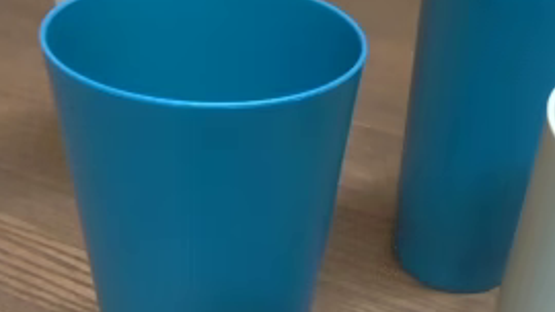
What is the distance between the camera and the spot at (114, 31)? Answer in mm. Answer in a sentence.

The z-distance from the camera to the spot at (114, 31) is 224 millimeters.

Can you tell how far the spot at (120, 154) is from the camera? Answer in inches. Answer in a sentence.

The spot at (120, 154) is at a depth of 6.7 inches.

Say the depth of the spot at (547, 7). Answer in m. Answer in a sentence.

The distance between the lens and the spot at (547, 7) is 0.252 meters.

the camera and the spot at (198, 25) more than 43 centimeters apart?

No.

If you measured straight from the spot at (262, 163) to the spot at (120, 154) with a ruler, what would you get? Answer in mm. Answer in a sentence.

A straight line from the spot at (262, 163) to the spot at (120, 154) would be 35 millimeters long.

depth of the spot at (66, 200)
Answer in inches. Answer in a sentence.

From the viewpoint of this photo, the spot at (66, 200) is 15.5 inches away.

